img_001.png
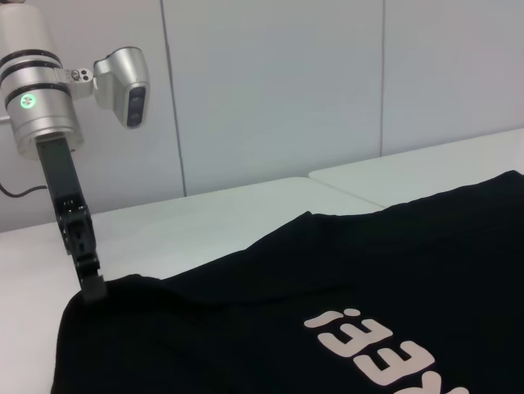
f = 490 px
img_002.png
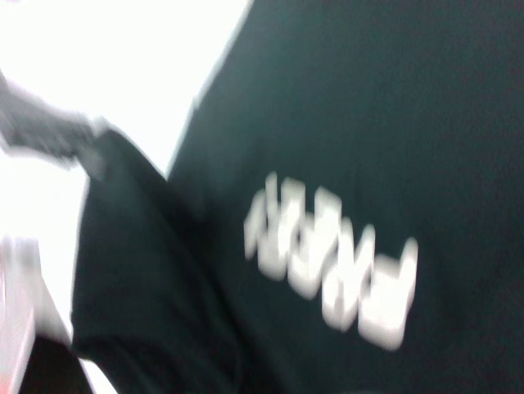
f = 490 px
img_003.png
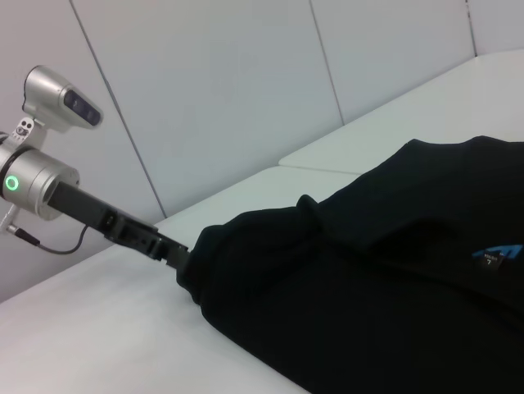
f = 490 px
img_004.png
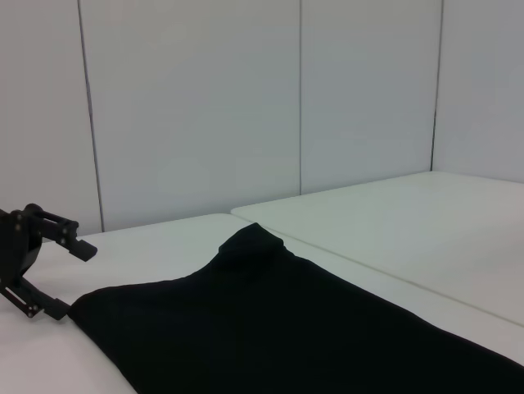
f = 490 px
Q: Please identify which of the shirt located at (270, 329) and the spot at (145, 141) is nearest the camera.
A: the shirt located at (270, 329)
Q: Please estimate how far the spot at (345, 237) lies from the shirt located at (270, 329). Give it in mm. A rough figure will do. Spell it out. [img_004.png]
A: three hundred millimetres
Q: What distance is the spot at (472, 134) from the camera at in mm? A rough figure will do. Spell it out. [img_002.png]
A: three hundred one millimetres
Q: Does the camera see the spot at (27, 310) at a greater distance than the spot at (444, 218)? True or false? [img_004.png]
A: false
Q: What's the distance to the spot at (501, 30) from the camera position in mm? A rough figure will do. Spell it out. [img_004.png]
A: one thousand fifteen millimetres
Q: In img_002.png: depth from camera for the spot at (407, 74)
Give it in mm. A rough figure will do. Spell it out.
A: three hundred forty-six millimetres
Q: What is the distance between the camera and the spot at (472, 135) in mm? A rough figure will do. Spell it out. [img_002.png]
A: three hundred one millimetres
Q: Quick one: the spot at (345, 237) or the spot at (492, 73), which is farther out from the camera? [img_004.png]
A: the spot at (492, 73)
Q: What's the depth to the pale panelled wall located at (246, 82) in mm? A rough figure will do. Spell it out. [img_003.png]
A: eight hundred sixty-one millimetres
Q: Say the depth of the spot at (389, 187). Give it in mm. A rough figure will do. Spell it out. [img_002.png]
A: three hundred twenty-six millimetres
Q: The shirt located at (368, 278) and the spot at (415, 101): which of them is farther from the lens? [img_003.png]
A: the spot at (415, 101)
